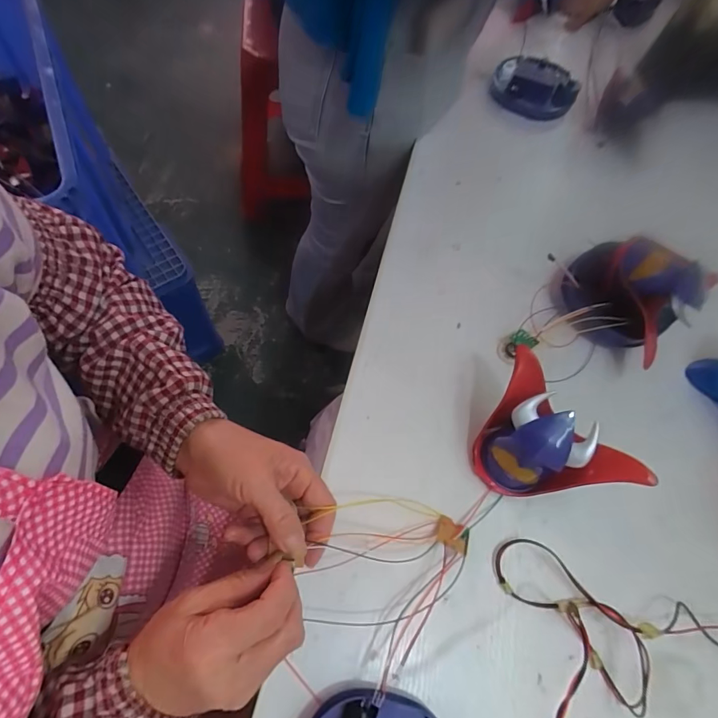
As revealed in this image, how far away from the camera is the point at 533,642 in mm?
318

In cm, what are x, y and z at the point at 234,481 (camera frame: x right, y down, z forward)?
(-8.4, 8.2, 27.3)

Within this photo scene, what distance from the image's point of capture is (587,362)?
433 mm

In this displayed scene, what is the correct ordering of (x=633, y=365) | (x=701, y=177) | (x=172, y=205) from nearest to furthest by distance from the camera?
(x=633, y=365), (x=701, y=177), (x=172, y=205)

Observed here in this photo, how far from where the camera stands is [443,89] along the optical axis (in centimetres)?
51.4

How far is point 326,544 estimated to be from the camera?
0.289 meters

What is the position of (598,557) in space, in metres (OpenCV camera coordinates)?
(0.194, 0.163, 0.356)

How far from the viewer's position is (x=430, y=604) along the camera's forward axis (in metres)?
0.305

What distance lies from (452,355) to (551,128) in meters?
0.384

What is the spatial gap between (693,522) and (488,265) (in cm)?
29.6

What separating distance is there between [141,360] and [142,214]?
26.71 inches

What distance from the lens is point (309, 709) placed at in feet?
0.925

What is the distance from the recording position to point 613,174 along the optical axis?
0.593m

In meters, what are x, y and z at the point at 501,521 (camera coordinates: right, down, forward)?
(0.116, 0.135, 0.354)

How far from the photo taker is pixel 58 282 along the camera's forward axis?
0.941 ft

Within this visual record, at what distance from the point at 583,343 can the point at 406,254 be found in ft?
0.641

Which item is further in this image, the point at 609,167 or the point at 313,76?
the point at 609,167

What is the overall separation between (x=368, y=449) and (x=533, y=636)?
186 millimetres

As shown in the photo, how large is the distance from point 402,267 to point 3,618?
39.9 centimetres

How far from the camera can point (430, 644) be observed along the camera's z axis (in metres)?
0.310

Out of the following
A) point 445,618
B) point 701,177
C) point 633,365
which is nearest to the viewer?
point 445,618

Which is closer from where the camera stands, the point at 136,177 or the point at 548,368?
the point at 548,368

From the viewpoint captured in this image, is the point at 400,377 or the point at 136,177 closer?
the point at 400,377
